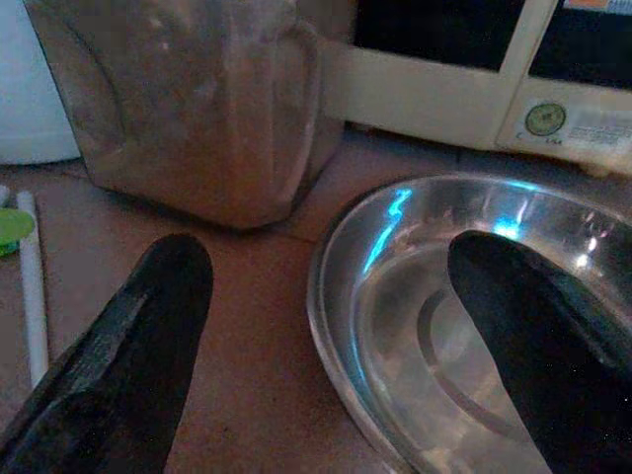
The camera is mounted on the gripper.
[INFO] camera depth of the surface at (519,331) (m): 0.077
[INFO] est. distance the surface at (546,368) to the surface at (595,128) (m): 0.191
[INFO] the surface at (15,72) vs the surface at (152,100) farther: surface at (15,72)
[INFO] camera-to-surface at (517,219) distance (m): 0.200
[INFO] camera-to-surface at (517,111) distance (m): 0.212
